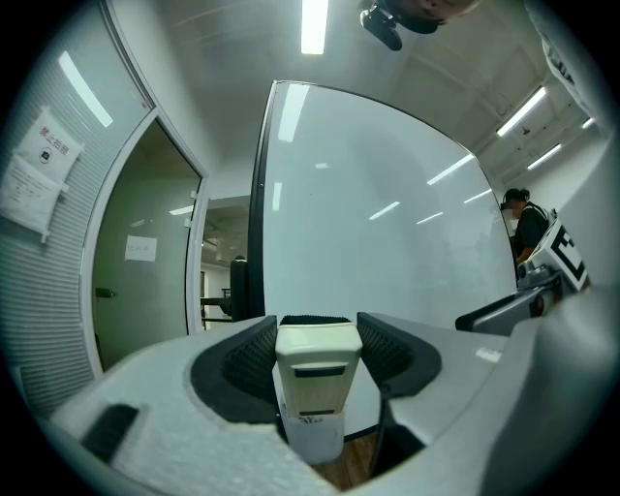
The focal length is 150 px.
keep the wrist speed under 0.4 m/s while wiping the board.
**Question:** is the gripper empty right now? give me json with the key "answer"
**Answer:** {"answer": "no"}

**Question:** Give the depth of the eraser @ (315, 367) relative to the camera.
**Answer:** ~64 mm

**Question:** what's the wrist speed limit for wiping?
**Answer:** the wrist should stay under 0.4 m/s.

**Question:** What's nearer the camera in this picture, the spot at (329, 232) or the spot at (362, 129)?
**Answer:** the spot at (329, 232)

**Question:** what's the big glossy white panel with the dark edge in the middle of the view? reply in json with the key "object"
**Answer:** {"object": "whiteboard"}

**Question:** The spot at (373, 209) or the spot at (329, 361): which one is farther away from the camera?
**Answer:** the spot at (373, 209)

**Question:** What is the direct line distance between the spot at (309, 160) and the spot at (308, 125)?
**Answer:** ~112 mm

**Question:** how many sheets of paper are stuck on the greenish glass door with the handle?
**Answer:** just one

